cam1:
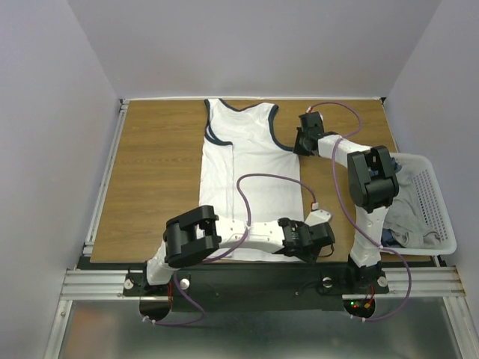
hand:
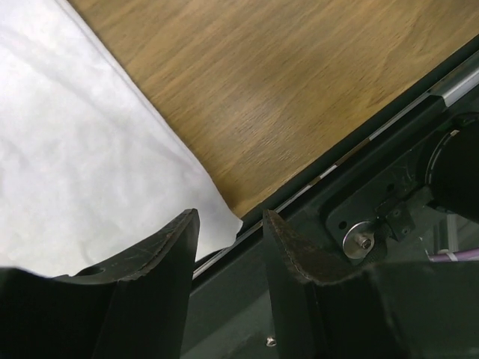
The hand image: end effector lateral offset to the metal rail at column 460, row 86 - right by 15.0 centimetres
